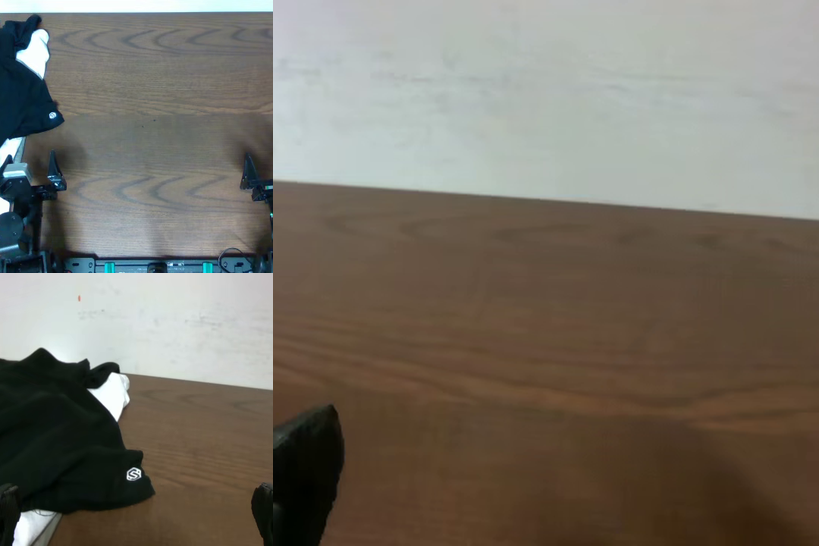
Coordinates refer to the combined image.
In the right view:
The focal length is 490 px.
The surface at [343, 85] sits 60.5 cm from the camera.
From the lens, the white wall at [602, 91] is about 55.2 cm away.
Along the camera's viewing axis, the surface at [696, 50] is 51.1 cm out.
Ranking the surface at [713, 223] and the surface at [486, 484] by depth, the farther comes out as the surface at [713, 223].
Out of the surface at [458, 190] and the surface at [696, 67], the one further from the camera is the surface at [458, 190].
